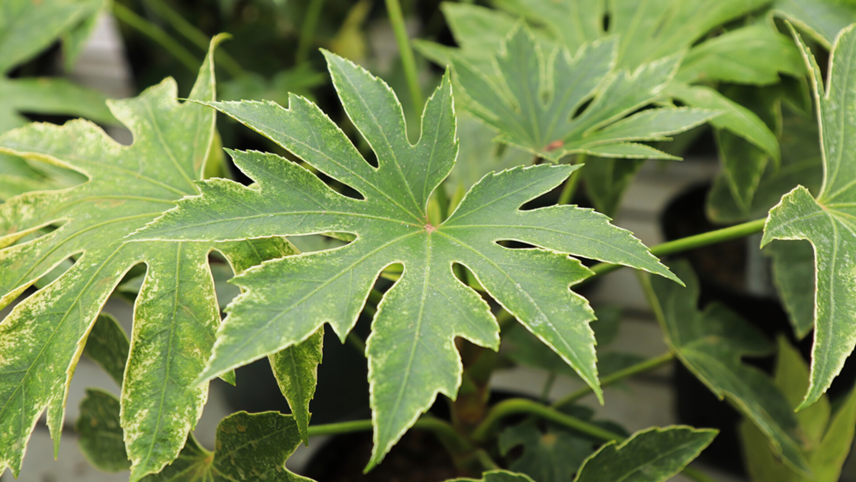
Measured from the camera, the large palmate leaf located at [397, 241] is 0.364 metres away.
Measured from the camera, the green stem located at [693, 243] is 0.401 metres away.
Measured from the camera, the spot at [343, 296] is 0.335 metres away.
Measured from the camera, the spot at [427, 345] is 0.324 metres away.
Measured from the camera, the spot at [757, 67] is 0.508 metres away.
